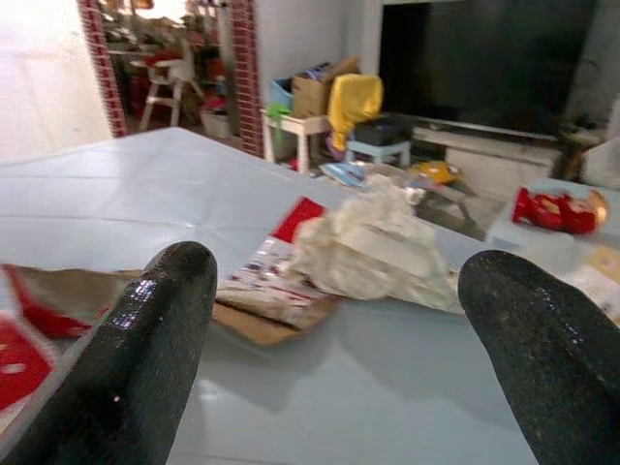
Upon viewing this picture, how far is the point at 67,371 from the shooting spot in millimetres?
61

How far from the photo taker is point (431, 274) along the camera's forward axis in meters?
0.265

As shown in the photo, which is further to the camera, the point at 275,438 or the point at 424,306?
the point at 424,306

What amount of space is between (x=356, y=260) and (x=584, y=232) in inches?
33.34

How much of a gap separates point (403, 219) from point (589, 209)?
81.4cm

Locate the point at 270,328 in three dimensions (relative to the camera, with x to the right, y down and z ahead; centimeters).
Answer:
(-2.6, 6.1, 24.4)

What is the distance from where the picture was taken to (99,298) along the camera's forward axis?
0.817ft

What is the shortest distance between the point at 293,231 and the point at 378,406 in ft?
0.599

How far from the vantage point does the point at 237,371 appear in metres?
0.230

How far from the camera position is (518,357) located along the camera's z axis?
77 millimetres

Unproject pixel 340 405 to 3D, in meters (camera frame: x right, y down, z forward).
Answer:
(0.015, 0.093, 0.209)

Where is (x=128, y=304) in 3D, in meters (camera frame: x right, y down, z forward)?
(-0.033, 0.013, 0.070)

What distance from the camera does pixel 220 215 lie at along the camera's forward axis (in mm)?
426

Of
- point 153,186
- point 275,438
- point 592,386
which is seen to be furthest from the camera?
point 153,186

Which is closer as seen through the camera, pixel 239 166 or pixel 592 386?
pixel 592 386

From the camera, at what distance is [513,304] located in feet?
0.261

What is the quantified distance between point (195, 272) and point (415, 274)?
0.202 meters

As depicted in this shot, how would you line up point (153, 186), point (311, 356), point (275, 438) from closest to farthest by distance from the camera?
point (275, 438) < point (311, 356) < point (153, 186)

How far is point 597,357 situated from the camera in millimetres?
63

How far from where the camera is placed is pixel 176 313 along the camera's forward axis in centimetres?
7.3

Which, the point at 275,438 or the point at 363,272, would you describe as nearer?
the point at 275,438

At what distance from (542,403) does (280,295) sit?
0.705 ft

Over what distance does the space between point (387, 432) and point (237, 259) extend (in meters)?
0.197
